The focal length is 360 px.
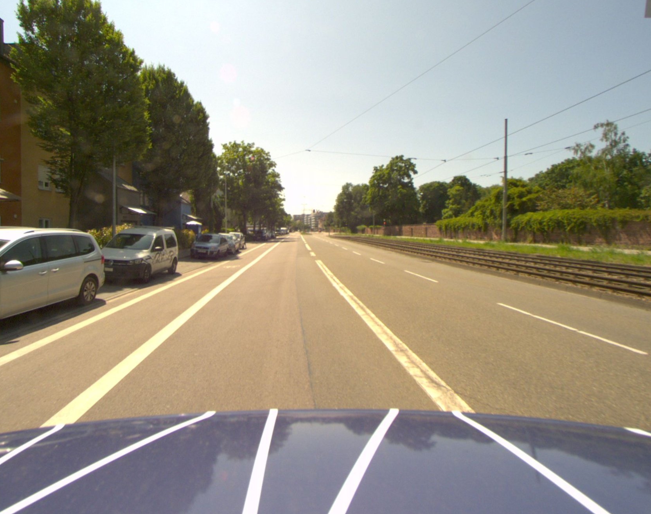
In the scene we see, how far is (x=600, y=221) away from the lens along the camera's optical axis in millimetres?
27098

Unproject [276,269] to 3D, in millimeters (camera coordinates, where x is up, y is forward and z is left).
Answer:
(-469, 13931, 2041)

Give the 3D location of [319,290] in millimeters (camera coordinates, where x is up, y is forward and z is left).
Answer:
(-832, 9131, 243)

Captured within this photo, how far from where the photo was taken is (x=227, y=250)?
23.0 metres

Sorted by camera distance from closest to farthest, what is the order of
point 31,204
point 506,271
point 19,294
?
point 19,294 → point 506,271 → point 31,204

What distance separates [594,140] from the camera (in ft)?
159

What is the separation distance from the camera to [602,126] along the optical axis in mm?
44654

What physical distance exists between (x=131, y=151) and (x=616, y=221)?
2974cm

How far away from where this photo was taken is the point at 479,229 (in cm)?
4201

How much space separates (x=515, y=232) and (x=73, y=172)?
35700 millimetres

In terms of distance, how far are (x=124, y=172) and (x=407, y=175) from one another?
60120 mm

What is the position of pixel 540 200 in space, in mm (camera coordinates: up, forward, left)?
(5031, 33481, -18052)

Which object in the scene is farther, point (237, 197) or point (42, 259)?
point (237, 197)

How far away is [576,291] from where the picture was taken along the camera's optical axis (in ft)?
33.2

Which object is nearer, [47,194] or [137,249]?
[137,249]

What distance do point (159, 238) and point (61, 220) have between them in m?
10.1

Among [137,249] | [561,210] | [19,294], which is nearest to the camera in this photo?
[19,294]

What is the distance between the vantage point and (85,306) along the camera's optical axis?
289 inches

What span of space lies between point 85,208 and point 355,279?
1708 cm

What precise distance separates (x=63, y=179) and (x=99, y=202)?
463cm

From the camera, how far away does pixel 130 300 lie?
8.79 m

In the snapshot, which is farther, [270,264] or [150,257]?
[270,264]

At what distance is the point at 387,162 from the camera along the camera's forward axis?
75.2 metres
